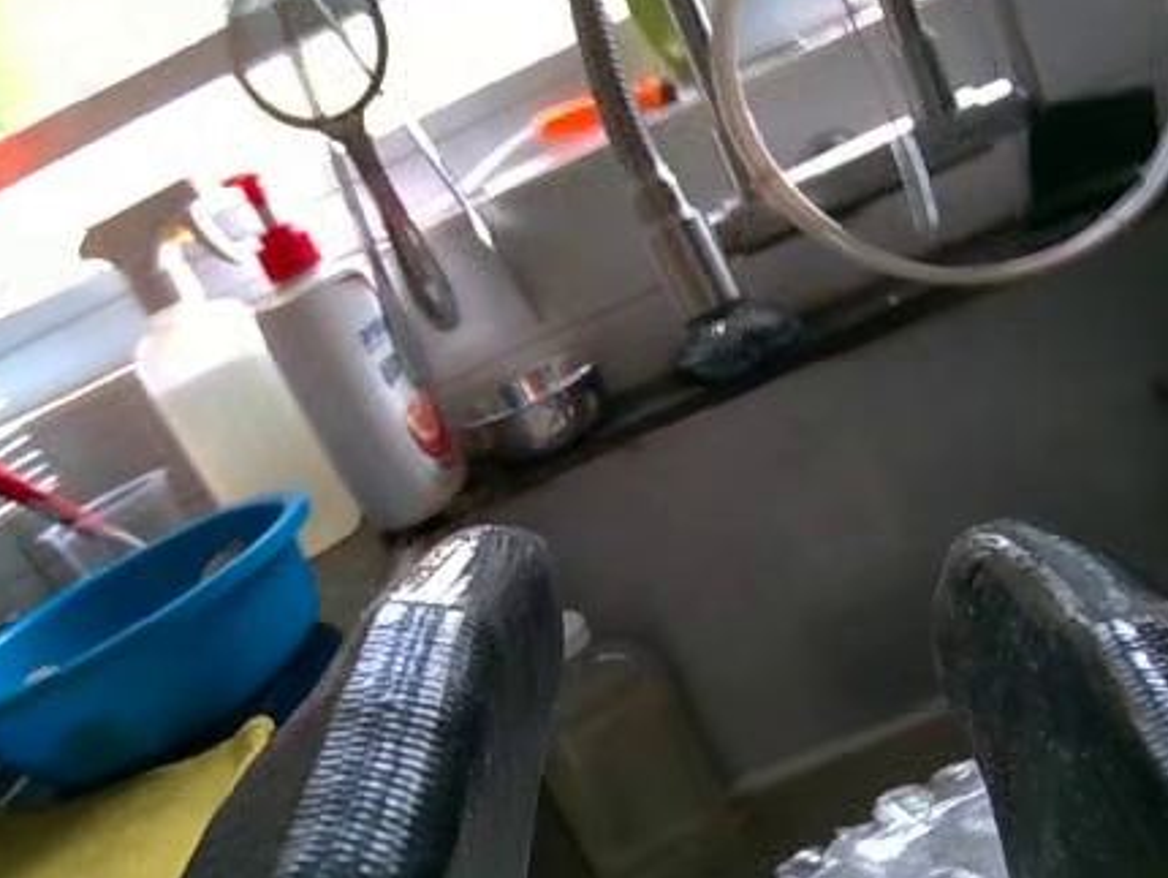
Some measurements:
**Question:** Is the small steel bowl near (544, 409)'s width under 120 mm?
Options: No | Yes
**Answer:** Yes

